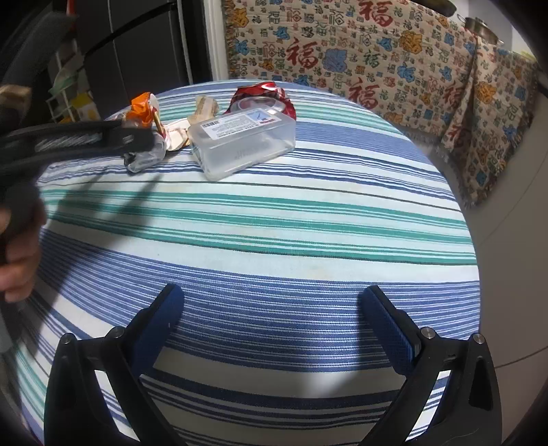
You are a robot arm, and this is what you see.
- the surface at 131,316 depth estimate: 4 in
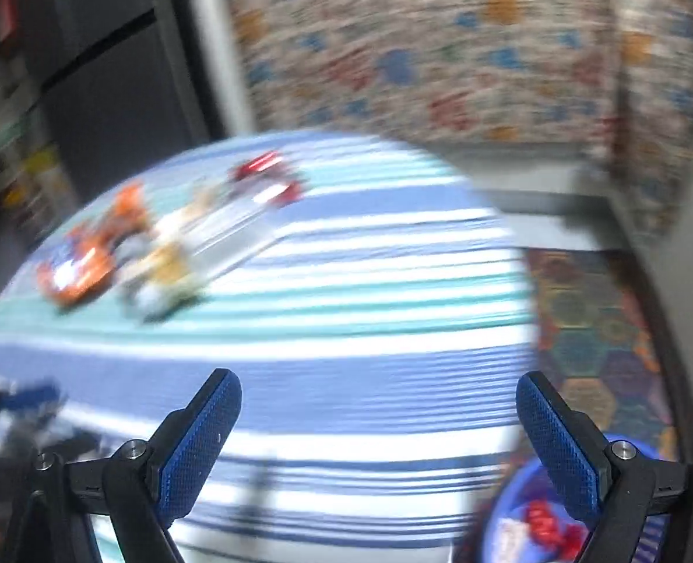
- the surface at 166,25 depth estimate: 28 in
